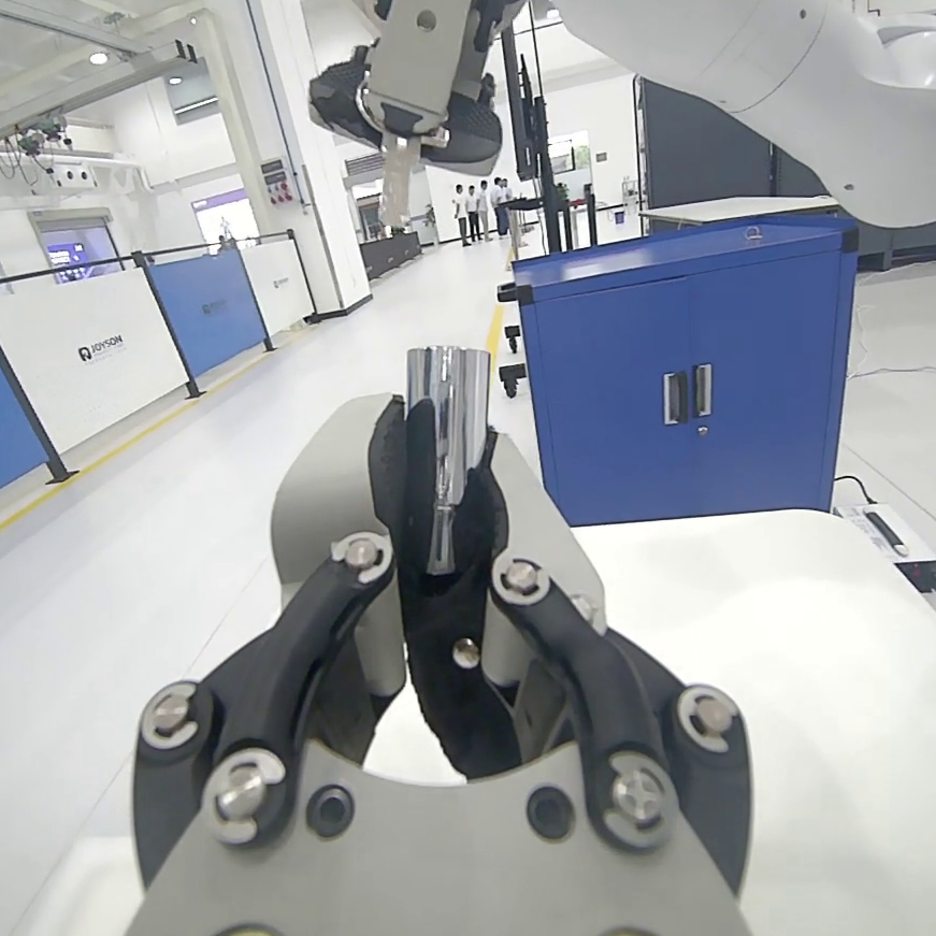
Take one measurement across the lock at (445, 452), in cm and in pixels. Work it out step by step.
Actual size ~ 5.0 cm
Opposite edges: (441, 573), (449, 347)
Apparent size = sqrt((449 - 441)**2 + (573 - 347)**2) = 226 px
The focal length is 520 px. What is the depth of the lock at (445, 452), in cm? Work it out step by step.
Depth = focal length * actual size / apparent size = 520 * 5.0 / 226 = 11.5 cm
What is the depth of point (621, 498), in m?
1.174
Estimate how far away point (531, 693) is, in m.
0.083
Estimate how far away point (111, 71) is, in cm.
487.8
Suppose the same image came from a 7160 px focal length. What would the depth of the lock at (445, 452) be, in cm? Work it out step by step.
Depth = focal length * actual size / apparent size = 7160 * 5.0 / 226 = 158.4 cm
